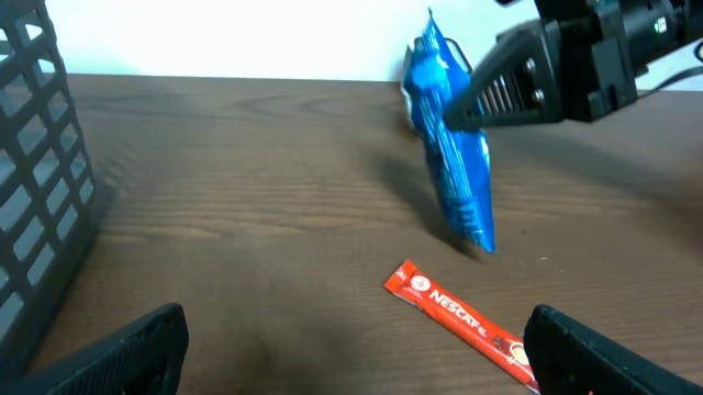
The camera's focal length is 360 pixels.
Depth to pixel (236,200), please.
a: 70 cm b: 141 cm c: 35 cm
c: 35 cm
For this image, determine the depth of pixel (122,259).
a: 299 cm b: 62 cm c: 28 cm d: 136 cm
c: 28 cm
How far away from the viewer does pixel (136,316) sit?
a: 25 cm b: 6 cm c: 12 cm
a: 25 cm
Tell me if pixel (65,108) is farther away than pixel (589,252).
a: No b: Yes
a: No
